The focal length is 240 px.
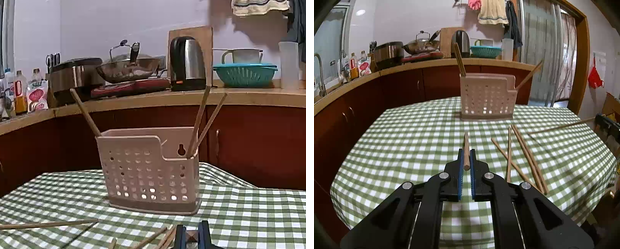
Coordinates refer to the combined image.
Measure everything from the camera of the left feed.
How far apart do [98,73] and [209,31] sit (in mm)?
625

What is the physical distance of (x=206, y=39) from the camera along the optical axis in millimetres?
1214

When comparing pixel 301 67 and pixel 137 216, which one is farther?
pixel 301 67

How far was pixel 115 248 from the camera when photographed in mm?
321

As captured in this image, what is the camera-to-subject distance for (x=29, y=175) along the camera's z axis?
3.039 feet

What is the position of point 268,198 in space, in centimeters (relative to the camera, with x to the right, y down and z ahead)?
(22.3, 13.8, 39.9)

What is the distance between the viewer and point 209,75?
3.936 ft

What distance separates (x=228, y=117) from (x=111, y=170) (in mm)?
433

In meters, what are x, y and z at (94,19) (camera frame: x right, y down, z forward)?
(-0.439, -0.774, 1.566)

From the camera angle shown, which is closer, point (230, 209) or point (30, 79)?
point (230, 209)

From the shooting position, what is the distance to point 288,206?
1.179 ft

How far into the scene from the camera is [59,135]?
109.6 centimetres

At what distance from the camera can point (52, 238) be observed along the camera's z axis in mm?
359

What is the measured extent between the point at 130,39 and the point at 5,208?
4.062 ft

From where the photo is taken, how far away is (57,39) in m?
1.732

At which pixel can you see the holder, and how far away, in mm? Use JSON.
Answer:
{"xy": [151, 172], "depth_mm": 396}

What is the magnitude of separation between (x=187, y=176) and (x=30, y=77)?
1.353m
